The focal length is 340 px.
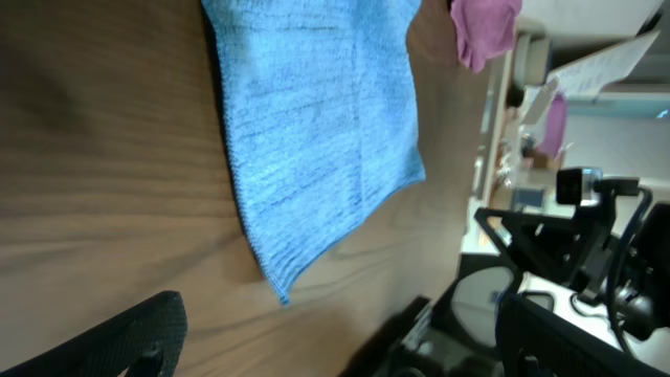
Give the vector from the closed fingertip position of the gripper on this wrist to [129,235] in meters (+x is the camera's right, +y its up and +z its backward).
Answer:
(-0.093, 0.013, -0.058)

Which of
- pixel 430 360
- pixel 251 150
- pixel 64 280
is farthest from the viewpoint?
pixel 430 360

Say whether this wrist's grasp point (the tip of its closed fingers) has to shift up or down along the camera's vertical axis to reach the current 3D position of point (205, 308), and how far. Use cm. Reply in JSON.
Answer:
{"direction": "down", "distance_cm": 3.7}

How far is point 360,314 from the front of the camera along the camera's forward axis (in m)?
0.406

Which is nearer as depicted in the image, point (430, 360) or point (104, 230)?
point (104, 230)

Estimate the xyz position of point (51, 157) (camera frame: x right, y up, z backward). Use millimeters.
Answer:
(-105, 12, -124)

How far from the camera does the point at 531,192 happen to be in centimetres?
156.2

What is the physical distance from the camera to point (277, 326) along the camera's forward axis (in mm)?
266

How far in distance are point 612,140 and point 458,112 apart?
2418 mm

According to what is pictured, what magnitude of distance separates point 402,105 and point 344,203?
12.5 centimetres

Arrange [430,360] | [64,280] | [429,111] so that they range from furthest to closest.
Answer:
[429,111] > [430,360] > [64,280]

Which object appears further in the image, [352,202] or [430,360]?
[430,360]

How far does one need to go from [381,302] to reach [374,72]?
0.303m

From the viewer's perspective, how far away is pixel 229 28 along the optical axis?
17.7 centimetres

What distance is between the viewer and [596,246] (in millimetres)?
303

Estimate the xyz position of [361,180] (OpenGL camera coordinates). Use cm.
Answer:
(2.4, 0.8, -33.7)

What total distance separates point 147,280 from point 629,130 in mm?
3040

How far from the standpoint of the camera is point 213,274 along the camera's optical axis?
0.200 metres

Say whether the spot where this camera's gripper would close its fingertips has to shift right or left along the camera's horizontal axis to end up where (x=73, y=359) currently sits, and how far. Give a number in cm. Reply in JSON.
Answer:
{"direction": "left", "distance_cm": 4.5}

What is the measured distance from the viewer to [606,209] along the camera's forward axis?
322mm

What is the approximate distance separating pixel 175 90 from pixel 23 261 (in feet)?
0.296

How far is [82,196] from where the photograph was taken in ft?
0.441

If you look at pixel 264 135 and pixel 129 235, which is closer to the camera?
pixel 129 235

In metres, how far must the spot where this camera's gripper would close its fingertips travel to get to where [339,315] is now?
0.281

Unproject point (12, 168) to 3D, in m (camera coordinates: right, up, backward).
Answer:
(-0.111, 0.007, -0.115)

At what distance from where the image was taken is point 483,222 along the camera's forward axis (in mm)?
390

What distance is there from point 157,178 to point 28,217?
0.162 feet
